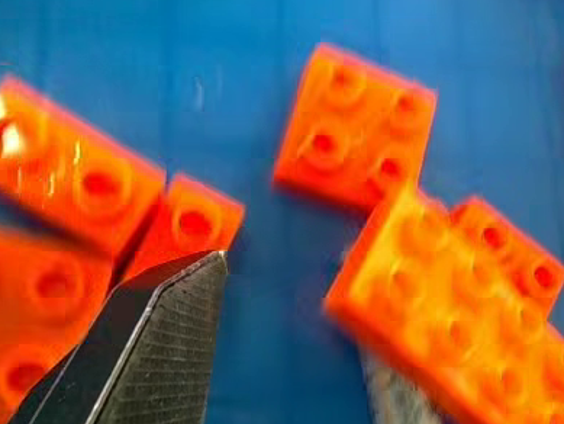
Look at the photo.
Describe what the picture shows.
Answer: Several orange studded toy bricks lie on a blue surface, with a dark pointed gripper finger reaching in from the bottom of the view.
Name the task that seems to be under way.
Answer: Picking up or sorting toy bricks
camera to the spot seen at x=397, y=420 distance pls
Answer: Approximately 122 millimeters.
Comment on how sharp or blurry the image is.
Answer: Somewhat blurry, especially at lower right
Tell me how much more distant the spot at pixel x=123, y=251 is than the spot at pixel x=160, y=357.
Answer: The spot at pixel x=123, y=251 sits 40 millimeters further back.
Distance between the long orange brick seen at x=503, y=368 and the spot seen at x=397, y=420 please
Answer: Roughly 26 millimeters.
